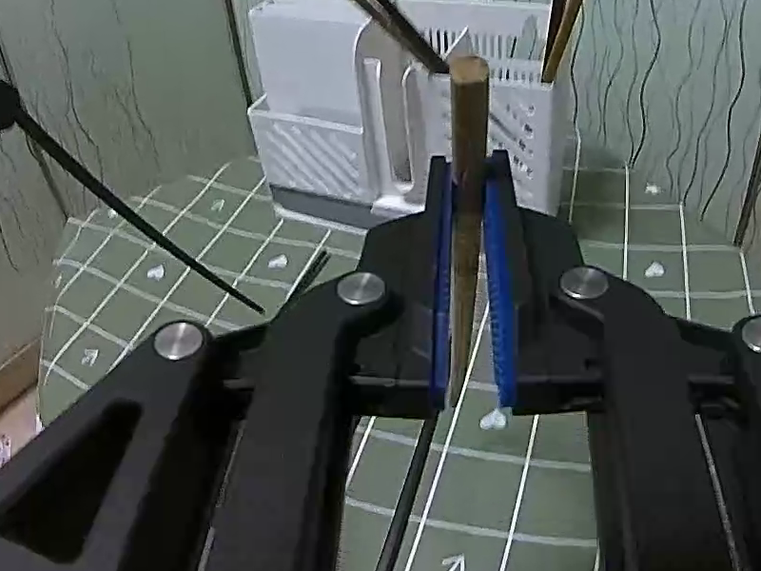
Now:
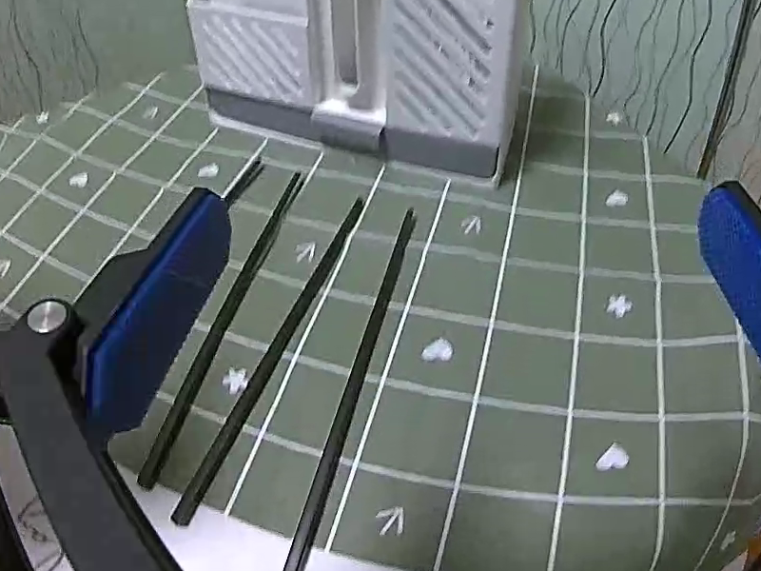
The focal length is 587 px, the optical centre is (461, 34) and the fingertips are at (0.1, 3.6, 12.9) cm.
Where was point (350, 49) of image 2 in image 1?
[403, 153]
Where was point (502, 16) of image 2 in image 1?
[541, 124]
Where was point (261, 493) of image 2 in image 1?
[341, 546]
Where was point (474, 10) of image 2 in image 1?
[514, 120]
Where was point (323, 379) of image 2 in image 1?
[393, 449]
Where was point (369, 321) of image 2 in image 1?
[433, 397]
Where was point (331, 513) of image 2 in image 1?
[403, 562]
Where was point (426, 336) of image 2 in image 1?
[483, 408]
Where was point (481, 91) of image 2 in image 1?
[525, 187]
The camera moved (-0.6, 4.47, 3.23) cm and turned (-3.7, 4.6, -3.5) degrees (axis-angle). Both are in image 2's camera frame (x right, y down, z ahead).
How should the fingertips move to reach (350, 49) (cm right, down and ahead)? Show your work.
Match in image 1: (403, 153)
Lens distortion: small
With the camera's turn undone = (403, 153) rotated by (3.7, -4.6, 3.5) degrees = (350, 110)
Disparity in y = 110 - 49 = 61 px
Pixels from centre = 110 - 34 = 76 px
Depth = (focal length * move down - pixels from centre * move ahead) / disparity = (587 * 4.47 - 76 * 3.23) / 61 = (2623.89 - 245.48) / 61 = 2378.41 / 61 = 39.0 cm
Right of the camera = (x - centre x) * depth / focal length = (350 - 461) * 39.0 / 587 = -7.4 cm
Down from the camera = (y - centre y) * depth / focal length = (49 - 34) * 39.0 / 587 = 1.0 cm
Offset = (right, down, depth) - fingertips = (-7.4, 1.0, 39.0) - (0.1, 3.6, 12.9) = (-7.5, -2.6, 26.1) cm
Between the fingers? no
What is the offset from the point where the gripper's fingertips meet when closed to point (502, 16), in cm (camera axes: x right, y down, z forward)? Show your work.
Match in image 1: (541, 124)
Lens distortion: small
With the camera's turn undone = (541, 124) rotated by (3.7, -4.6, 3.5) degrees = (489, 88)
Disparity in y = 88 - 16 = 72 px
Pixels from centre = 88 - 34 = 54 px
Depth = (focal length * move down - pixels from centre * move ahead) / disparity = (587 * 4.47 - 54 * 3.23) / 72 = (2623.89 - 174.42) / 72 = 2449.47 / 72 = 34.0 cm
Right of the camera = (x - centre x) * depth / focal length = (502 - 461) * 34.0 / 587 = 2.4 cm
Down from the camera = (y - centre y) * depth / focal length = (16 - 34) * 34.0 / 587 = -1.0 cm
Offset = (right, down, depth) - fingertips = (2.4, -1.0, 34.0) - (0.1, 3.6, 12.9) = (2.3, -4.6, 21.1) cm
Between the fingers? no
